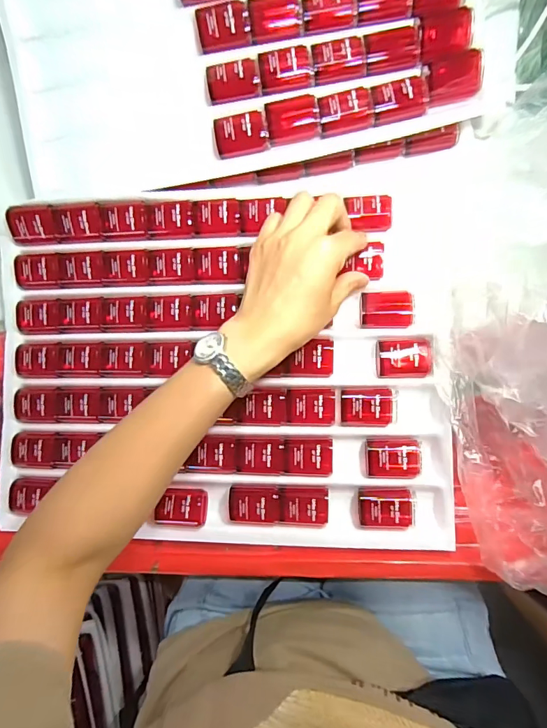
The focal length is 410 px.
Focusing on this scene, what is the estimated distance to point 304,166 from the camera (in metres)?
0.373

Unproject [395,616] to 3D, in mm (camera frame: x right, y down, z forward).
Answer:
(117, 243, 382)

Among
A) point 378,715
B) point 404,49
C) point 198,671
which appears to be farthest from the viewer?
point 404,49

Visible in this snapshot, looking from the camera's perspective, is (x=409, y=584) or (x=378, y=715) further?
(x=409, y=584)

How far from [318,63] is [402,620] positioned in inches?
19.49

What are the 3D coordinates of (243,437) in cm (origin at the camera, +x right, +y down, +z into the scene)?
(-2.6, 6.3, 34.8)

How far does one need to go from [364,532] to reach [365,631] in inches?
3.63

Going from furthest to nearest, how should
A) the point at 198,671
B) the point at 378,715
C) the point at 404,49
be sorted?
the point at 404,49 > the point at 198,671 > the point at 378,715

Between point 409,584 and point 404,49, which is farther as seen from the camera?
point 409,584

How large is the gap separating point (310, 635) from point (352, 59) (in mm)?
479

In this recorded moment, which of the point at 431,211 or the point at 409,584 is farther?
the point at 409,584

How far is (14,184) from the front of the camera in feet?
1.355

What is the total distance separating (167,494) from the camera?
0.342 m

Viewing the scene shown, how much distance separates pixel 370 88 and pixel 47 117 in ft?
0.889

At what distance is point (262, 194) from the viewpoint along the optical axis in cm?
37.8

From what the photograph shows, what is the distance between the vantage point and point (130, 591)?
556 mm

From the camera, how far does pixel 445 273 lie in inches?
13.28

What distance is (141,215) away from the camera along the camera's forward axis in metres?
0.363

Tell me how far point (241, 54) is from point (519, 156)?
9.31 inches

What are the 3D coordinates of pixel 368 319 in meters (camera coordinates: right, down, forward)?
(0.079, -0.036, 0.347)

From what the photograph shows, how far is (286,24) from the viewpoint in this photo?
0.353 m

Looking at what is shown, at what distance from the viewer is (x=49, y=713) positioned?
0.181 meters

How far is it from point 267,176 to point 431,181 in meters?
0.140
